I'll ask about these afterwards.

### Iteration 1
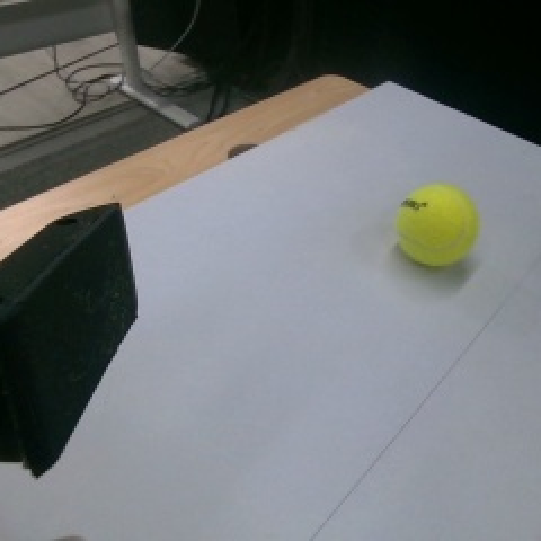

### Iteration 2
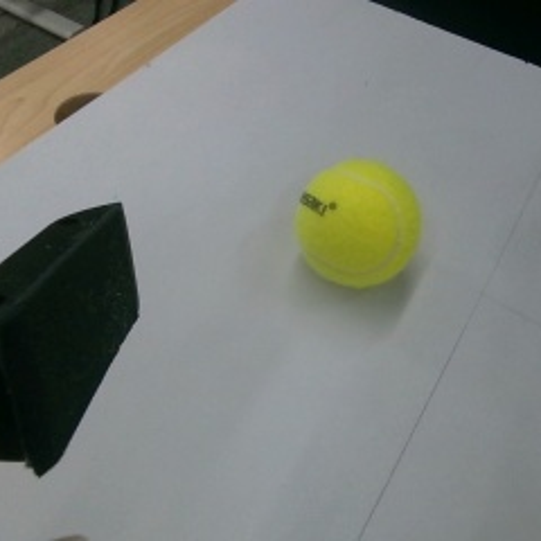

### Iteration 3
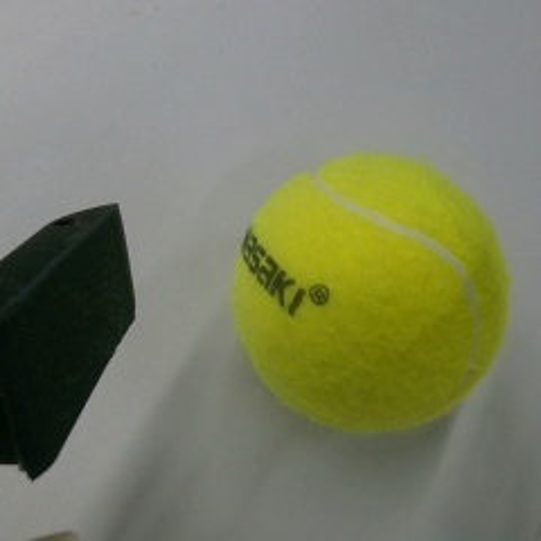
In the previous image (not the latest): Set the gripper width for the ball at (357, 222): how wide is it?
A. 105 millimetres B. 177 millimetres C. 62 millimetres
C. 62 millimetres
